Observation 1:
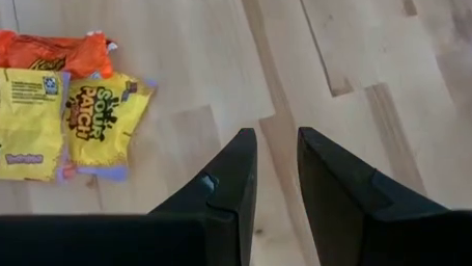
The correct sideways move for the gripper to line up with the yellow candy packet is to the left.
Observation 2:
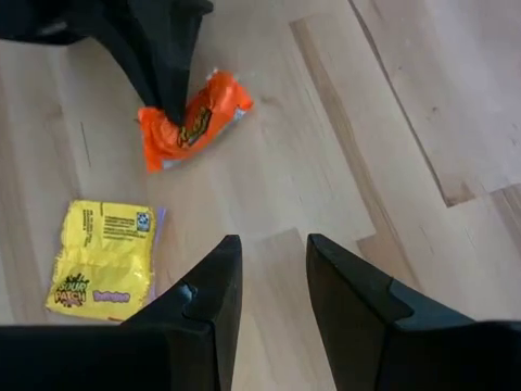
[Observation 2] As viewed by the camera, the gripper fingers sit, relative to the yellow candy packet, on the right.
